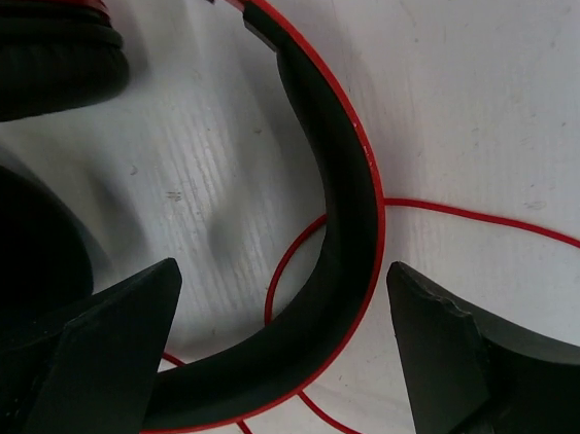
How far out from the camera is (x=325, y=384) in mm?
196

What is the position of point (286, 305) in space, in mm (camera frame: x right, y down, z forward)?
(-1, 41, 184)

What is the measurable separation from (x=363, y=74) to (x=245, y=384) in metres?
0.131

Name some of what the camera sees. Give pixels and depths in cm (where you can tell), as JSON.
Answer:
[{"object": "headband", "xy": [346, 209], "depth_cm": 14.5}, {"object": "cable", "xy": [485, 218]}]

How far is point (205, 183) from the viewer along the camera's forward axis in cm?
17.3

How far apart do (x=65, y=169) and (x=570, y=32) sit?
20.9 cm

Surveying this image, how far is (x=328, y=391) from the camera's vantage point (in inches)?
7.75

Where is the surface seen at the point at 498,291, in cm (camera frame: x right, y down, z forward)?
(9.3, 3.3, 17.7)

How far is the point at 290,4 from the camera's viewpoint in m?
0.153

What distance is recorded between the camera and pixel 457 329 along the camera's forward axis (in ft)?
0.302

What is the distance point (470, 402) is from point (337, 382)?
0.120m

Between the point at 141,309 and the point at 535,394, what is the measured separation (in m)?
0.102

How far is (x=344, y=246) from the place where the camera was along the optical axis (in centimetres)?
15.0

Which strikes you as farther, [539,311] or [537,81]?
[539,311]

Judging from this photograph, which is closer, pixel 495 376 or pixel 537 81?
pixel 495 376

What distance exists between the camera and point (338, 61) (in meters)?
0.156

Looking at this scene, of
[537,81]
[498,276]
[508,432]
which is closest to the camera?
[508,432]

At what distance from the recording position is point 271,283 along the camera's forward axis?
18.2 cm
